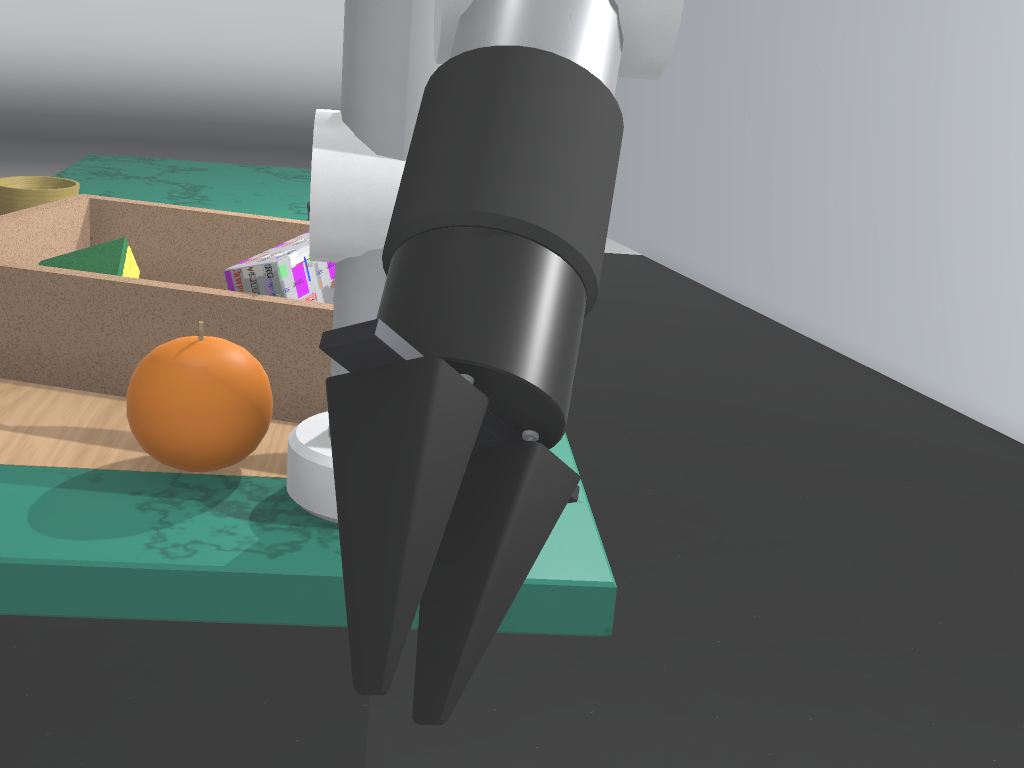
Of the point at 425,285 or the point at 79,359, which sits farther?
the point at 79,359

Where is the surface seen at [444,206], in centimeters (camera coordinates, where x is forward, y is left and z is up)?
(39.0, 2.0, 5.2)

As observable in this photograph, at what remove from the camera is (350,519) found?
1.166 ft

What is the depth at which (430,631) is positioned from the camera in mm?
371

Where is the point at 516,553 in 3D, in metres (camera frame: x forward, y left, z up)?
(0.378, -0.001, -0.048)

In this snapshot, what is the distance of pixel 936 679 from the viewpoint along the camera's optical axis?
217.5cm

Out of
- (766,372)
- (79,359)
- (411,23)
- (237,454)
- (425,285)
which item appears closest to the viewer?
(425,285)

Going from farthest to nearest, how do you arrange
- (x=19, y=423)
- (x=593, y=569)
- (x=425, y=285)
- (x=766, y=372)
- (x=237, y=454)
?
(x=766, y=372), (x=19, y=423), (x=237, y=454), (x=593, y=569), (x=425, y=285)

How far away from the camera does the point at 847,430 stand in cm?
340.7

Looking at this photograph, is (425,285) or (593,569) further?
(593,569)

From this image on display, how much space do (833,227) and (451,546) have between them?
3960mm

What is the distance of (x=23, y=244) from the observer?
0.998 metres

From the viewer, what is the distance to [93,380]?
33.28 inches

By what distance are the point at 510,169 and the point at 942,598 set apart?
2282 millimetres

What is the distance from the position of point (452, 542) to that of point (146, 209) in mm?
769

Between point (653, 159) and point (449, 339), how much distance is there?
5.049 m

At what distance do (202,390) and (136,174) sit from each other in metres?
1.057

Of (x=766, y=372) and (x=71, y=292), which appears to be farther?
(x=766, y=372)

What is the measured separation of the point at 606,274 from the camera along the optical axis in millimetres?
5004

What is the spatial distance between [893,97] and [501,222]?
3740 millimetres

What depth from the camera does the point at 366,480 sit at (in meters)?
0.355

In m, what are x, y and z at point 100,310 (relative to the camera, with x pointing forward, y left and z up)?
(0.831, 0.258, 0.046)

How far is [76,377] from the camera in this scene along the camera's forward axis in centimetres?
84.8
